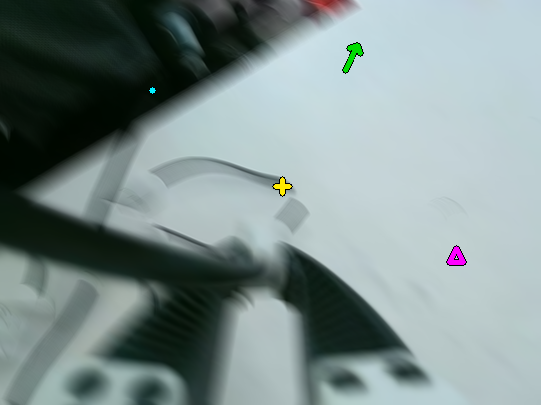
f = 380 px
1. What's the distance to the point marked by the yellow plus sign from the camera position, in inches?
12.3
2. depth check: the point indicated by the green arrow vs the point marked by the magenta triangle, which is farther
point indicated by the green arrow
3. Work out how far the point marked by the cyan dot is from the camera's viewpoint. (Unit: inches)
25.0
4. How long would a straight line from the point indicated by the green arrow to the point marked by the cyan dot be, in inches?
15.2
